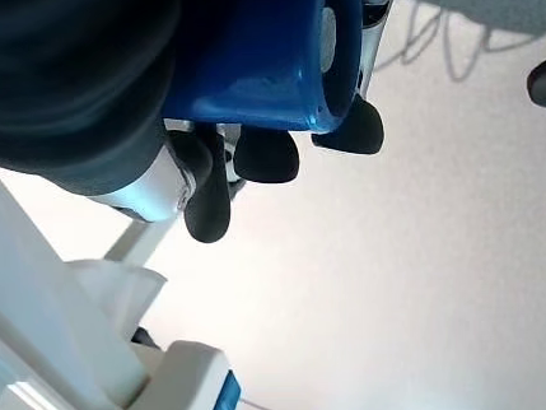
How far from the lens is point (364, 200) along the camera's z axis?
2.236ft

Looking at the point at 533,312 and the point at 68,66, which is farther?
the point at 533,312

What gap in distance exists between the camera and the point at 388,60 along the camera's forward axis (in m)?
0.53

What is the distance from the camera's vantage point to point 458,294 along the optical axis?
0.78 metres

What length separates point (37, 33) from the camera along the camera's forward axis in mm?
50

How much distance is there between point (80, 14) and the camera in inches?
2.07

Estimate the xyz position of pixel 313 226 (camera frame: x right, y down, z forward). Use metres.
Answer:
(0.072, 0.038, 0.741)

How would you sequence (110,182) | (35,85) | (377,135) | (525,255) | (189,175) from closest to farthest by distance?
1. (35,85)
2. (110,182)
3. (189,175)
4. (377,135)
5. (525,255)

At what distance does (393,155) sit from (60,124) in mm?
599

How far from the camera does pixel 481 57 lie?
20.34 inches

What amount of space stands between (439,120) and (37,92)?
58.6 centimetres

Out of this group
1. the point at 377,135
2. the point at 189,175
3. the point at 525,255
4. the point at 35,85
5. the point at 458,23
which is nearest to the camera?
the point at 35,85

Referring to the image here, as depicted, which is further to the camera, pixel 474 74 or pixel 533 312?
pixel 533 312

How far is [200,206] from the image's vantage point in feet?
0.43

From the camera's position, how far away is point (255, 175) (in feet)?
0.48

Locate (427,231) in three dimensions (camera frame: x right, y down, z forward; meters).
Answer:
(0.247, 0.042, 0.698)

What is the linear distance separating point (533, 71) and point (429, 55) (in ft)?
0.39

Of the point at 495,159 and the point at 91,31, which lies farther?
the point at 495,159

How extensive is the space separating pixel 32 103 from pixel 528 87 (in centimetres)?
59.7

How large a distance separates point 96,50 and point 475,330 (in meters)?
0.92

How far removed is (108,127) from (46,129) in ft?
0.03

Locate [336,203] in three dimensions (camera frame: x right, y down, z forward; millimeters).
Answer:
(105, -3, 696)

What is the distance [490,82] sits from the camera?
532 millimetres
